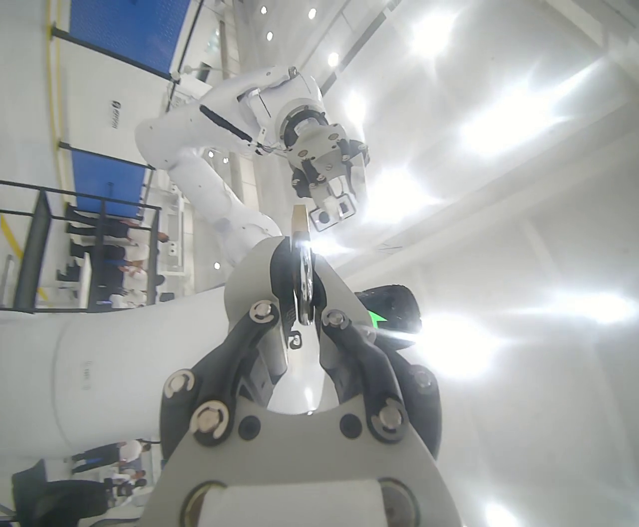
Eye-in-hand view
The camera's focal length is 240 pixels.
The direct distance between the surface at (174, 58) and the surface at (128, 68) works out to 55 centimetres.
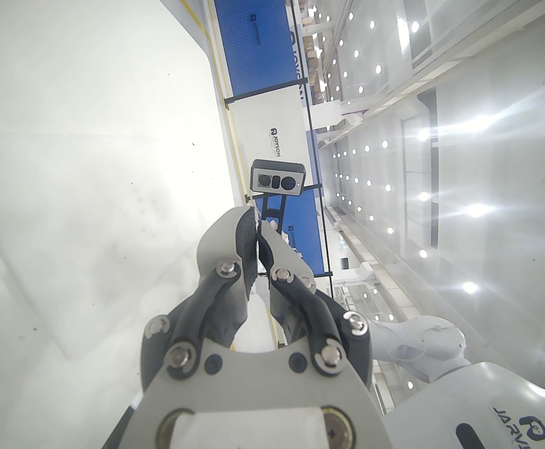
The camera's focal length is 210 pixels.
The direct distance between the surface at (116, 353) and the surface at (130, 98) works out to 34 centimetres.
